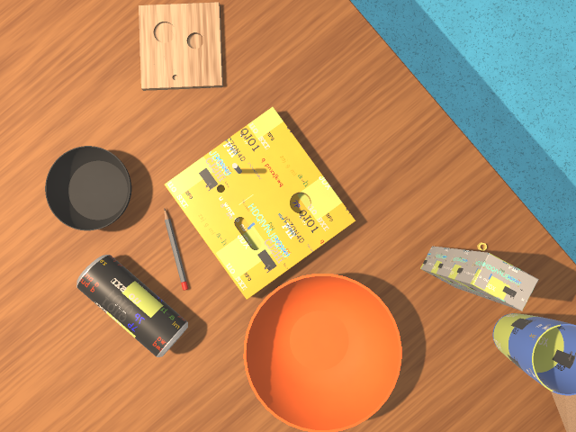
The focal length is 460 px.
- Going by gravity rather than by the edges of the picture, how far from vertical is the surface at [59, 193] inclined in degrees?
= 28
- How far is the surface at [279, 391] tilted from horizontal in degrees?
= 55
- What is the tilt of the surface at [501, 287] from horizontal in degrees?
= 0
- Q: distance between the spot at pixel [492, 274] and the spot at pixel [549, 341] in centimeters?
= 21.3
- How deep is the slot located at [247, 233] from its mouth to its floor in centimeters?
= 1.4
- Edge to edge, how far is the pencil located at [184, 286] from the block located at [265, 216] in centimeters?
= 2.0
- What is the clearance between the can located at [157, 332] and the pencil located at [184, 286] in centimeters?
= 2.5
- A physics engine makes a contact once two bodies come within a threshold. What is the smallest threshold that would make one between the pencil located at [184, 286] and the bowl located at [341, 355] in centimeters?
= 10.1
